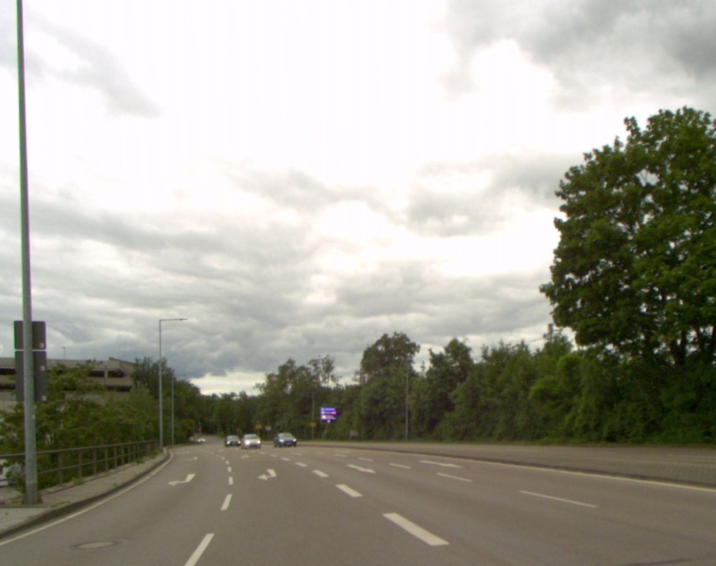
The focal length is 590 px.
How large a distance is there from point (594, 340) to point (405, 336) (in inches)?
1806

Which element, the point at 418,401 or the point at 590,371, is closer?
the point at 590,371

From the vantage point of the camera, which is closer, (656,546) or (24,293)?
(656,546)

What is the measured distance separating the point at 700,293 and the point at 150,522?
23.4 meters

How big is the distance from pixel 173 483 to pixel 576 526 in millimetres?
15135

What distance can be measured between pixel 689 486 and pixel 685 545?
622 cm

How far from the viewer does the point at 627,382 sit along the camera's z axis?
119ft

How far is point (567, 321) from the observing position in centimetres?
2998

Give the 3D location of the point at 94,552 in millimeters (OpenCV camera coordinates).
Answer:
(-3857, 3917, 8299)

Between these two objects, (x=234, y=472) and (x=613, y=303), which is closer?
(x=234, y=472)

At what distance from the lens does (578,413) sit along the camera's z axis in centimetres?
3421

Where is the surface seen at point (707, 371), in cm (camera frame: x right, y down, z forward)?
(1560, 376, 2476)

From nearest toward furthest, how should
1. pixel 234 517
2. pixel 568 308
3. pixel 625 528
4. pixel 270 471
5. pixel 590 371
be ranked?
pixel 625 528 → pixel 234 517 → pixel 270 471 → pixel 568 308 → pixel 590 371

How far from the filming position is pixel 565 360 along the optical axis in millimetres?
36437

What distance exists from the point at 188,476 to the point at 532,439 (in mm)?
24474

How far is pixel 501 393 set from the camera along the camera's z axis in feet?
141

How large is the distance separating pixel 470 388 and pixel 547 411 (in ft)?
36.9

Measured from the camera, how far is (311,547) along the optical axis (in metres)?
7.72

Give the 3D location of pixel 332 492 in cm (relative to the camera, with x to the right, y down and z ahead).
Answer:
(-67, 540, 1464)

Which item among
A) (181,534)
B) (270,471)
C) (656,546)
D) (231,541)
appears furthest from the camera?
(270,471)

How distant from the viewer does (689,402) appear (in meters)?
26.3

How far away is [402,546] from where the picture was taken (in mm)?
7460

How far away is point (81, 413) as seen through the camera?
31.2m
